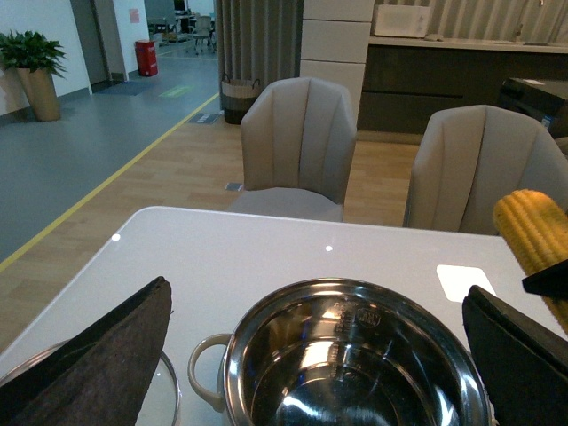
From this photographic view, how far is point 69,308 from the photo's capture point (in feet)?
1.86

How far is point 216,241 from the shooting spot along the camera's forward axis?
74.0 cm

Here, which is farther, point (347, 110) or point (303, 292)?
point (347, 110)

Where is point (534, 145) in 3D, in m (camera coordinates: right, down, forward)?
(0.748, -0.216, 1.043)

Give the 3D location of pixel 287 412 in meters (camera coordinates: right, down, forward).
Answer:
(0.005, 0.215, 0.389)

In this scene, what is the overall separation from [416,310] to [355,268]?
289mm

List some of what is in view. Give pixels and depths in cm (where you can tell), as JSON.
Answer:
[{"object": "pot", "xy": [356, 294], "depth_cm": 40.7}, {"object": "corn", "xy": [532, 235]}]

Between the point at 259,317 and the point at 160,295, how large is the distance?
28.9 cm

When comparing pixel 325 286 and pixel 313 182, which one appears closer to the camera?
pixel 325 286

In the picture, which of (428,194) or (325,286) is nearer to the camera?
(325,286)

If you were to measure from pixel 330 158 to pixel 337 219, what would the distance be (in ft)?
0.87

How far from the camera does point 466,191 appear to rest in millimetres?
1140

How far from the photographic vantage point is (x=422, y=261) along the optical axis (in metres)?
0.70

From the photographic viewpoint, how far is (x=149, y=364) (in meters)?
0.09

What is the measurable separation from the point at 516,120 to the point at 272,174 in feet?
3.10

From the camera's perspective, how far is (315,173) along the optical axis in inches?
61.66

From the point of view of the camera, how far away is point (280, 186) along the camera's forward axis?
65.02 inches

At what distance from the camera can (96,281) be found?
62.4 cm
